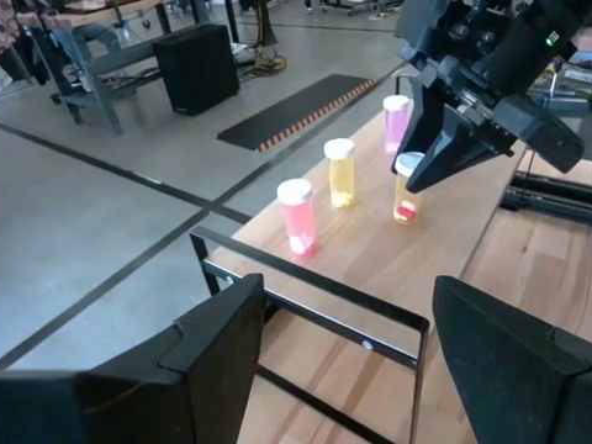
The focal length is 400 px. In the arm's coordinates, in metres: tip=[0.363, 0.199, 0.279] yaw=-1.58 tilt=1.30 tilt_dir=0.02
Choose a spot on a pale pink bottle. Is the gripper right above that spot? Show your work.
Pale pink bottle: pixel (396, 121)
Where the gripper would land: below the picture
Gap right in the picture ≈ 0.064 m
Gap up in the picture ≈ 0.344 m
Picture right, in the arm's axes = (cos(yaw), sin(yaw)) = (cos(-1.58), sin(-1.58)) = (-0.009, -1.000)
Picture up, in the arm's axes = (-sin(yaw), cos(yaw)) = (1.000, -0.009)
Move = gap right × picture right + gap up × picture up = 0.064 × (-0.009, -1.000) + 0.344 × (1.000, -0.009) = (0.343, -0.067) m
Target = tip + move = (0.363, 0.199) + (0.343, -0.067) = (0.706, 0.132) m
Length of the move = √(0.343² + (-0.067)²) = 0.349 m
Lined up (within 0.02 m)? 0.349 ≥ 0.02, so no
